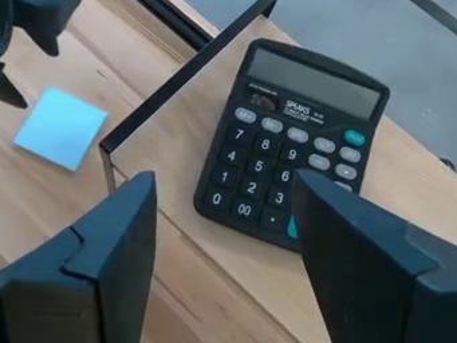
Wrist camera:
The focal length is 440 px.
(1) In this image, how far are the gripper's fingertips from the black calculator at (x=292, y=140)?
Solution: 0.239 m
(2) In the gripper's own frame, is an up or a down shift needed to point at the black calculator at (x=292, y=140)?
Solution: down
